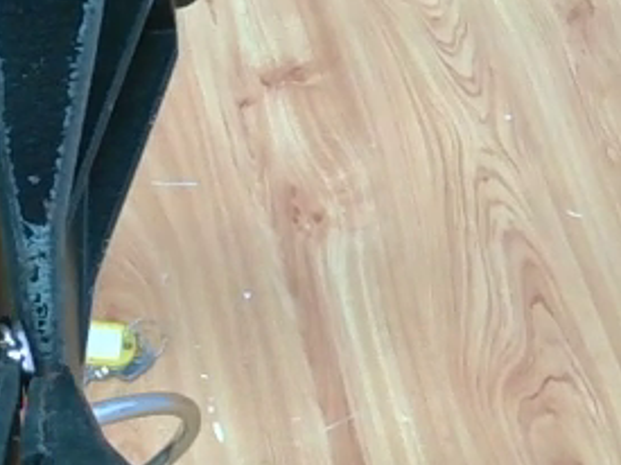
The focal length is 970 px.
Tell me how far into the scene pixel (479, 402) sits, measured from the camera.
(A) 46.4 cm
(B) 31.2 cm
A
What depth would a depth sensor at the camera report for pixel (477, 192)?
(A) 19.5 cm
(B) 52.7 cm
(C) 11.9 cm
(D) 32.1 cm
B
How far from the camera would you say pixel (531, 159) is?
(A) 36.4 cm
(B) 54.6 cm
(C) 81.9 cm
B
Depth of pixel (448, 86) from the viewer?
(A) 123.6 cm
(B) 183.1 cm
(C) 56.3 cm
(D) 83.4 cm
C
Along the viewing direction, how far away is pixel (41, 335)?
(A) 14.0 cm
(B) 8.4 cm
A
